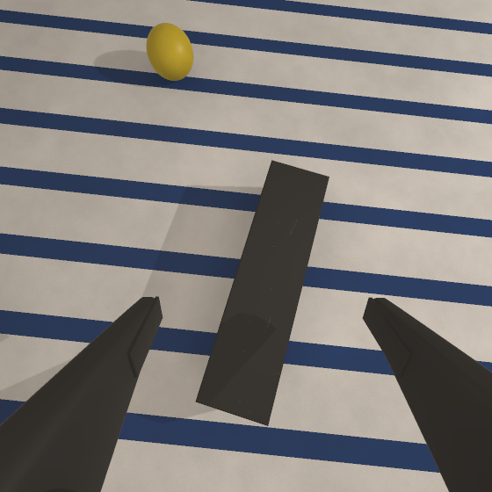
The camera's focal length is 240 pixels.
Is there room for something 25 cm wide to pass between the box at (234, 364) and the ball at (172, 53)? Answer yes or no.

no

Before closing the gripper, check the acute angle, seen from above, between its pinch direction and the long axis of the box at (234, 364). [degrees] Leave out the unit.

73

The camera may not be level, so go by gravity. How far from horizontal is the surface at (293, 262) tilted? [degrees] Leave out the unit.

0

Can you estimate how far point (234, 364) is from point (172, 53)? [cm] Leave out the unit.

24

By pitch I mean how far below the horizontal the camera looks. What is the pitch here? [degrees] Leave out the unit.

76

